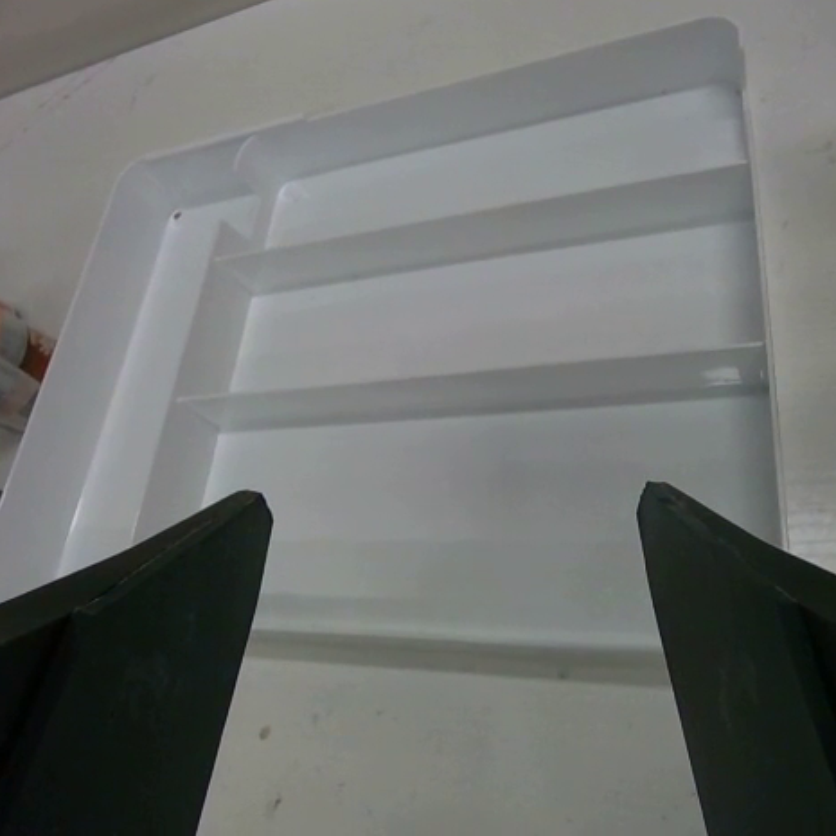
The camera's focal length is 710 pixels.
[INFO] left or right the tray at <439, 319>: left
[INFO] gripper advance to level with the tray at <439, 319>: 168 mm
